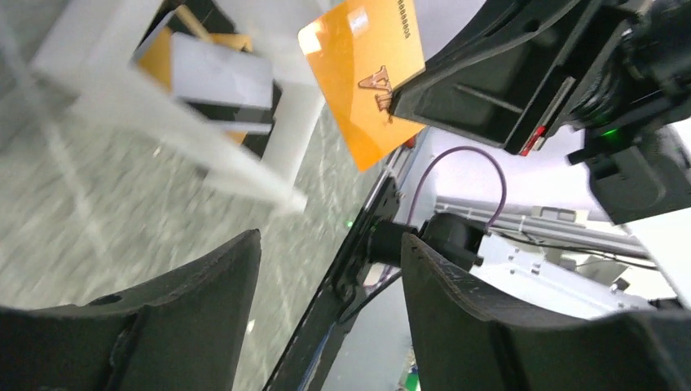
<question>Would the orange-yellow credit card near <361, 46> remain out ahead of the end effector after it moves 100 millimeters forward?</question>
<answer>nope</answer>
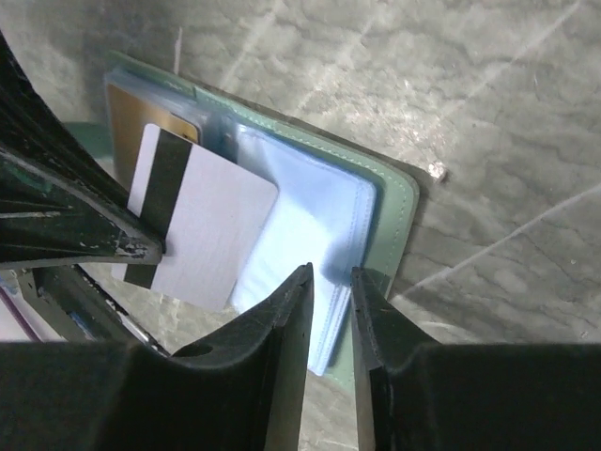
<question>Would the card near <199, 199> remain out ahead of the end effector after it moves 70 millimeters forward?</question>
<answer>nope</answer>
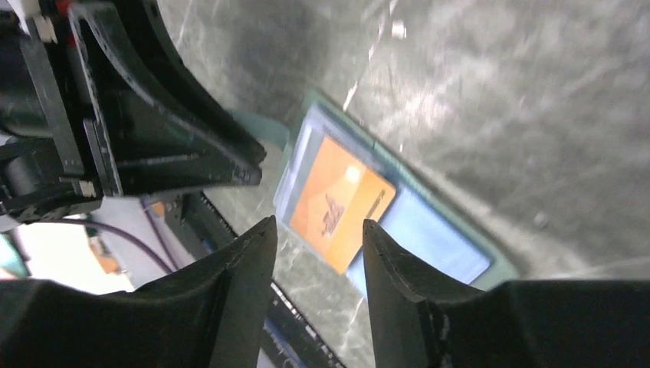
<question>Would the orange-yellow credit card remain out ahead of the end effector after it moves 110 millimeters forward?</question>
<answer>nope</answer>
